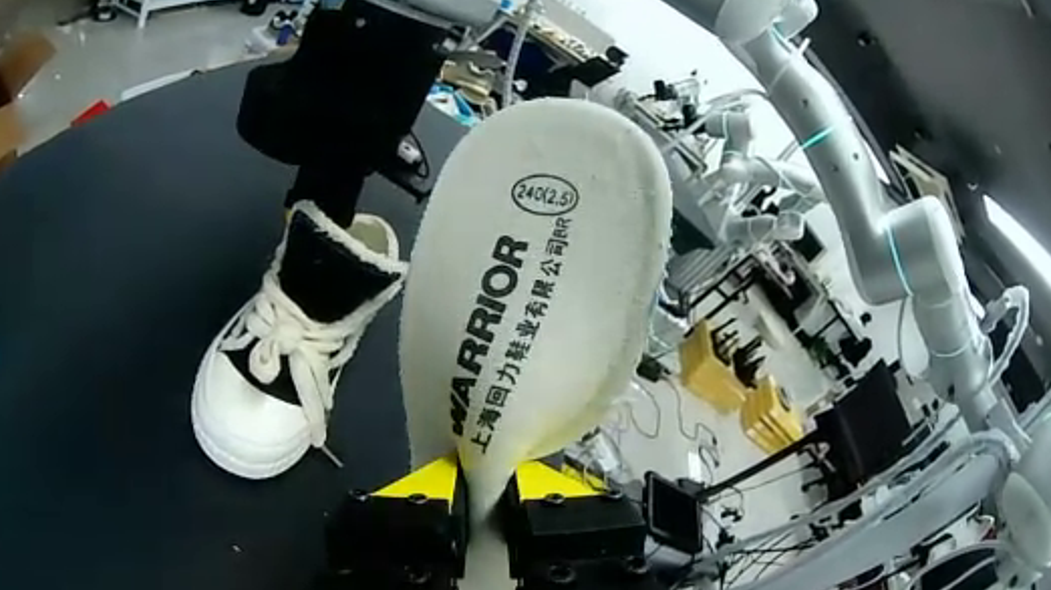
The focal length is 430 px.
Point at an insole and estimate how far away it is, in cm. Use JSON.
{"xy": [536, 290], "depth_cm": 9.8}
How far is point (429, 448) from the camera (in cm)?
11.4
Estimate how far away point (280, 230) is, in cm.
38.7
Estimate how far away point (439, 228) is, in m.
0.106
